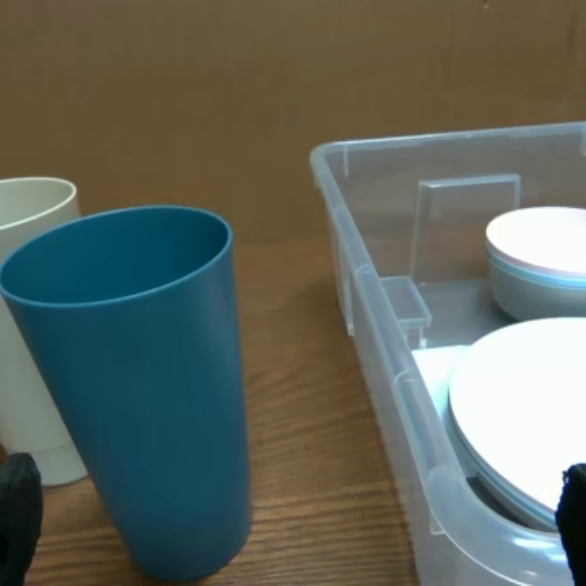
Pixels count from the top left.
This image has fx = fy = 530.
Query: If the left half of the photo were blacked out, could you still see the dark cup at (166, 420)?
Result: no
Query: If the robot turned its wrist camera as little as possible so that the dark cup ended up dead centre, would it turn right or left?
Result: left
